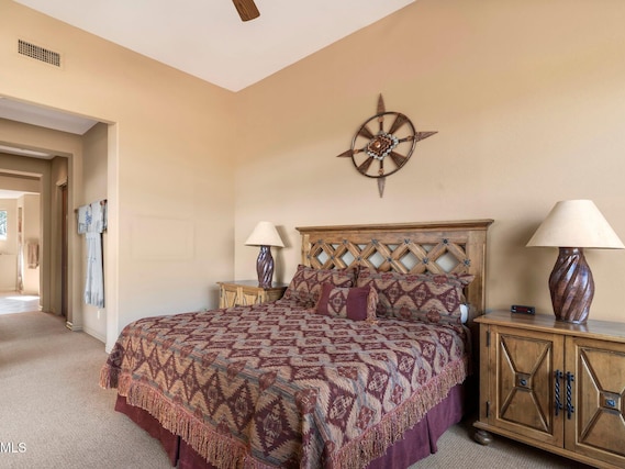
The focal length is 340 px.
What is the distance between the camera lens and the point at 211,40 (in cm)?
366

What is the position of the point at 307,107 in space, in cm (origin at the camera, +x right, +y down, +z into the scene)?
(-7, -149, 401)

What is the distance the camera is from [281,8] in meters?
3.17

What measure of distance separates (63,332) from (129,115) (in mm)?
3384

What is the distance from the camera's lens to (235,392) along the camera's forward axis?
1525mm

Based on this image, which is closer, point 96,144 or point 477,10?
point 477,10

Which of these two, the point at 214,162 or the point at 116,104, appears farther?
the point at 214,162

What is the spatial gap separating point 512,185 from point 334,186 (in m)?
1.68

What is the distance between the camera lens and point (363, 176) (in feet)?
11.4

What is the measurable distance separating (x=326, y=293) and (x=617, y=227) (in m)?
1.98

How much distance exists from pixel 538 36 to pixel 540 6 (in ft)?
0.72

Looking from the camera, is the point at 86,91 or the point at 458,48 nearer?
the point at 458,48

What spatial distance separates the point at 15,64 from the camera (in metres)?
3.00

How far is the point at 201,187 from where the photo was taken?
4.50m

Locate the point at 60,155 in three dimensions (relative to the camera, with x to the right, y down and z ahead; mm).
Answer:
(-3928, -1235, 5181)

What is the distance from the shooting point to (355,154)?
352cm

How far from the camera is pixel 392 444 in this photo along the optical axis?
168 cm

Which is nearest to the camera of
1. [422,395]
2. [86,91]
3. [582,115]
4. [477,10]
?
[422,395]

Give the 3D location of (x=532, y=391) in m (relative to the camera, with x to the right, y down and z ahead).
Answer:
(1.28, 0.91, 2.05)

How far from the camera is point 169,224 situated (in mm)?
4141

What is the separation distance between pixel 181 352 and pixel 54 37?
3.40 meters

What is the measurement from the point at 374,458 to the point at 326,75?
11.8ft

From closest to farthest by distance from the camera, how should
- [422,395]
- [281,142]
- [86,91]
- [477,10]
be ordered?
[422,395] → [477,10] → [86,91] → [281,142]
